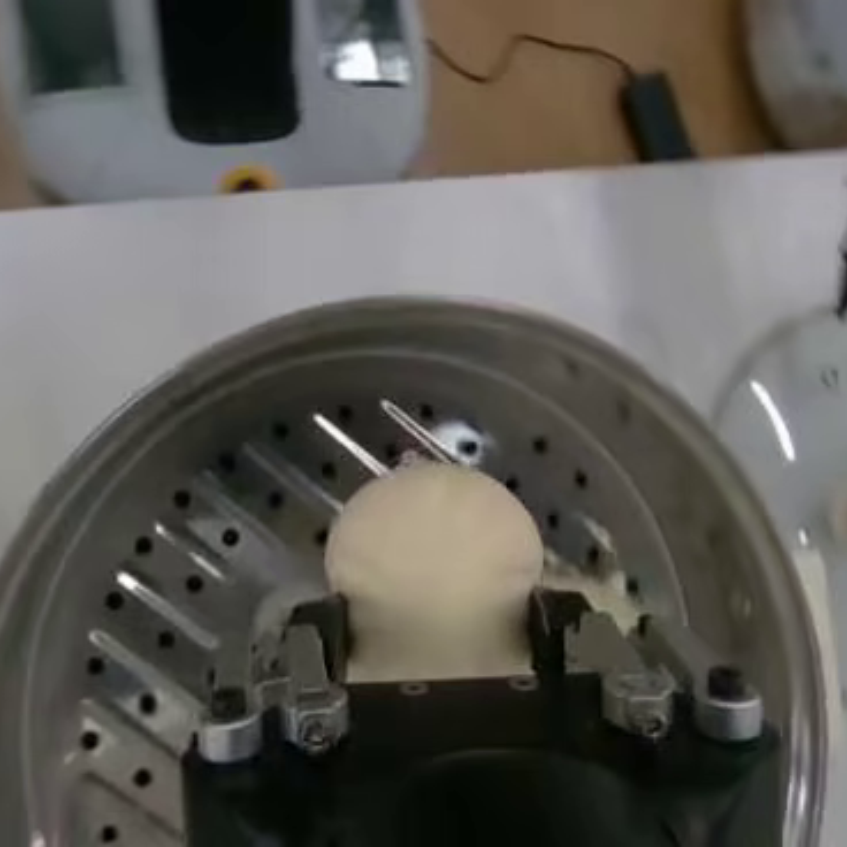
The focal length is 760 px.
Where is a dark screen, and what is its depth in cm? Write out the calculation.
Pixel: (212, 81)
Edges: (163, 75), (291, 66)
Apparent span = √((291 - 163)² + (75 - 66)²) = 128 px
Physical span ≈ 15.1 cm
Distance from the camera = focal length × physical span / apparent span = 760 × 15.1 / 128 = 89.7 cm
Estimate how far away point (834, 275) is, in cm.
56.3
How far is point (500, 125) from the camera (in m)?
1.320
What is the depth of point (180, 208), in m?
0.448
